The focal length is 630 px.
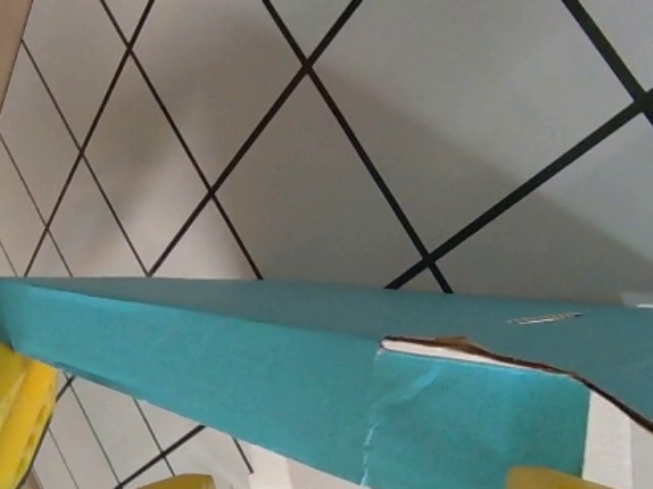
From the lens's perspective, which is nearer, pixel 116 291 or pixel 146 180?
pixel 116 291

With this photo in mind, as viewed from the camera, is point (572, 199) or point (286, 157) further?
point (286, 157)

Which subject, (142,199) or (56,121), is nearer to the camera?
(142,199)

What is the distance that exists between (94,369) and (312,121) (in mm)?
146

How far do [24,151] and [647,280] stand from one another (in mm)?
458

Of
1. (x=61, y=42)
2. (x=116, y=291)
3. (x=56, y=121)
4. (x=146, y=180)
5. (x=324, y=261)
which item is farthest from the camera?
(x=56, y=121)

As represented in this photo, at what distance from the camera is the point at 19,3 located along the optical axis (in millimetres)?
426

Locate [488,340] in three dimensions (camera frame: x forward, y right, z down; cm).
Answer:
(11.1, 2.9, 1.7)

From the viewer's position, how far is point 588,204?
206mm

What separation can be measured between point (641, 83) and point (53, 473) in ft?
2.135

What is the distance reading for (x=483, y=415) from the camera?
9.8cm

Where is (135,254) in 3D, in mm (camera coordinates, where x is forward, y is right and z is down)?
(416, -125, 7)

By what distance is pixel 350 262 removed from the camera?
28.6 cm

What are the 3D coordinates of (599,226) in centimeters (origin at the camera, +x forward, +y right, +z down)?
(20.5, 9.0, -0.6)

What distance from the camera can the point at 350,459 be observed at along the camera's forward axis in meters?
0.115

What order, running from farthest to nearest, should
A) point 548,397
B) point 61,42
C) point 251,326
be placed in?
point 61,42 > point 251,326 > point 548,397

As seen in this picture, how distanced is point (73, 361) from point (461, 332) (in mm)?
133

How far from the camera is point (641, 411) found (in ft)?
0.299

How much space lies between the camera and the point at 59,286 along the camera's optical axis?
0.700 feet

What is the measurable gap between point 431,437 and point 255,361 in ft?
0.151

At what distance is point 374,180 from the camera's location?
265mm

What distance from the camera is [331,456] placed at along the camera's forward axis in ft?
0.387

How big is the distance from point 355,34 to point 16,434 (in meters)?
0.214
